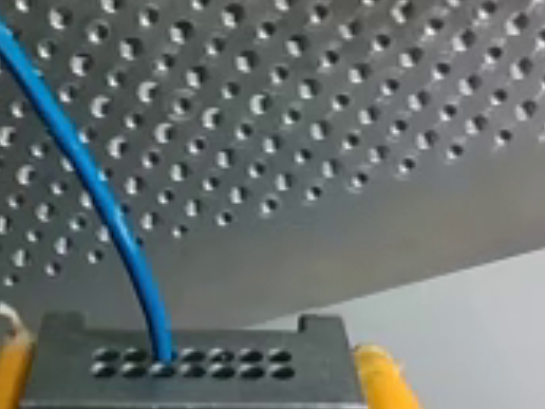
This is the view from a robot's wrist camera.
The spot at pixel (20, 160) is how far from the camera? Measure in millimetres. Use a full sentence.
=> The spot at pixel (20, 160) sits 380 mm from the camera.
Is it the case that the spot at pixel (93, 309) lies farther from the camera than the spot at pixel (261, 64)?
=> Yes.
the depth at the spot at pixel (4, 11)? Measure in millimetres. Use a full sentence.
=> The spot at pixel (4, 11) lies at roughly 341 mm from the camera.
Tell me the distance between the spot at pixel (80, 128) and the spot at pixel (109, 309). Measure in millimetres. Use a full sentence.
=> The 3D distance between the spot at pixel (80, 128) and the spot at pixel (109, 309) comes to 99 mm.
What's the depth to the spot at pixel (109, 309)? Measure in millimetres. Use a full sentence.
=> In this image, the depth of the spot at pixel (109, 309) is roughly 436 mm.
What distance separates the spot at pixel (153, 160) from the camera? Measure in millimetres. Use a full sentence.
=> The distance from the camera to the spot at pixel (153, 160) comes out to 393 mm.
